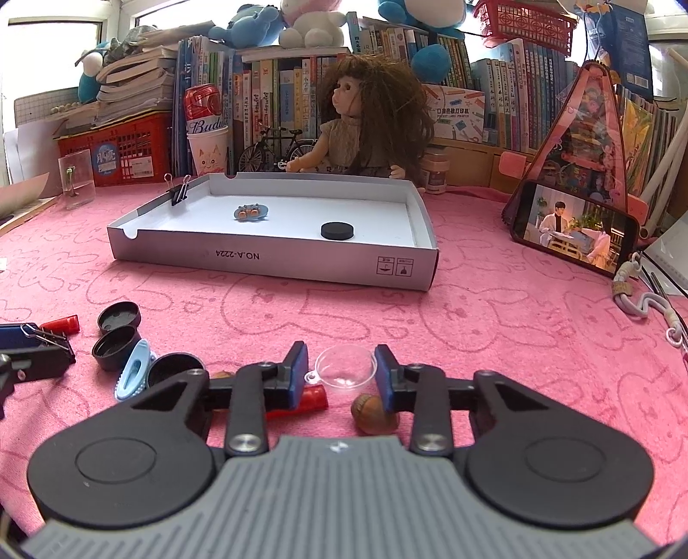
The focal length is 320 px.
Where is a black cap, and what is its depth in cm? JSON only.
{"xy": [336, 231], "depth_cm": 32.2}
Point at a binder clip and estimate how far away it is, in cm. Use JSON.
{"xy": [179, 191], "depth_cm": 36.4}
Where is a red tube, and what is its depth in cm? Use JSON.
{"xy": [312, 398], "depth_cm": 14.3}
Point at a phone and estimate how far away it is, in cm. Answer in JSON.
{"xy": [572, 230], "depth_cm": 30.4}
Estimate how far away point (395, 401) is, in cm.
9.3
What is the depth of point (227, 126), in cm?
51.9
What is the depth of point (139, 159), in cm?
55.7
